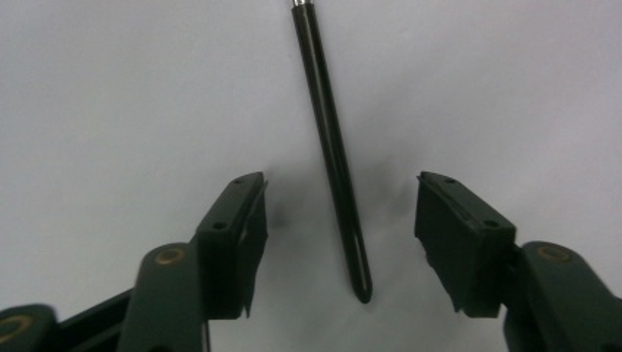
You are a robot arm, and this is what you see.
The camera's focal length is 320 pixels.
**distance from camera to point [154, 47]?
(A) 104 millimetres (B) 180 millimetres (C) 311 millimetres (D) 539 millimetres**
A

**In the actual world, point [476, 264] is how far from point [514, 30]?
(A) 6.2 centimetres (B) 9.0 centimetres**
B

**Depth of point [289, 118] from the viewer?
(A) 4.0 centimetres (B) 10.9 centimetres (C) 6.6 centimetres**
B

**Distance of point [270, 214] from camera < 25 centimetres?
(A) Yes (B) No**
A

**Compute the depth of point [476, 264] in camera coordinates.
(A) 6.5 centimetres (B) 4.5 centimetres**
A

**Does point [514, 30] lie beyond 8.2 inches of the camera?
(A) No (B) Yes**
A

